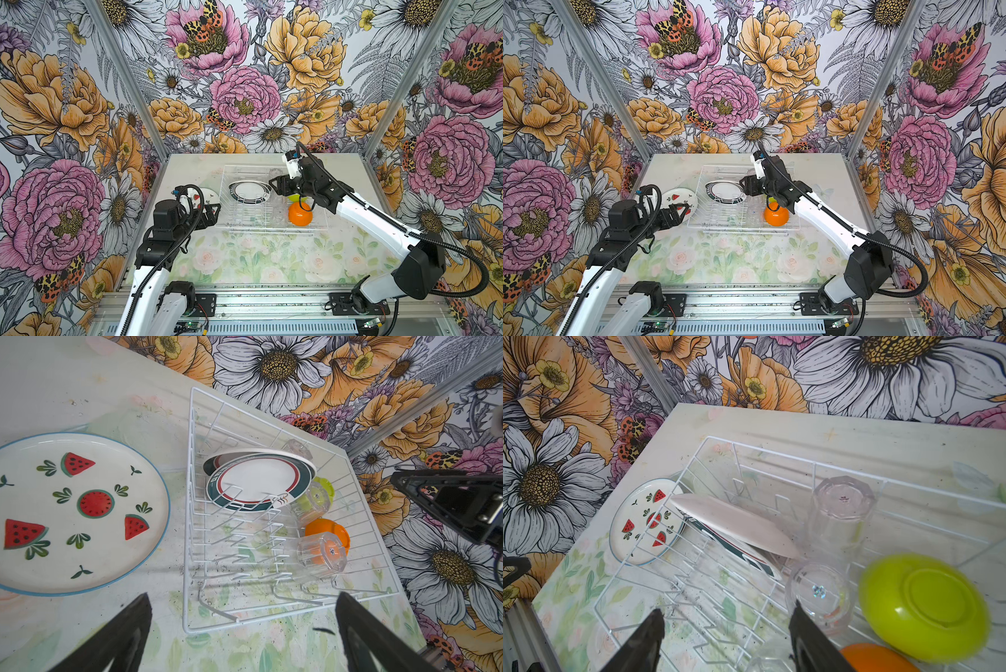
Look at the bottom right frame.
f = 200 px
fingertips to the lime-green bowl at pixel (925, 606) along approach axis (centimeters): 6.8
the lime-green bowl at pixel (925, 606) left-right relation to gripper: right
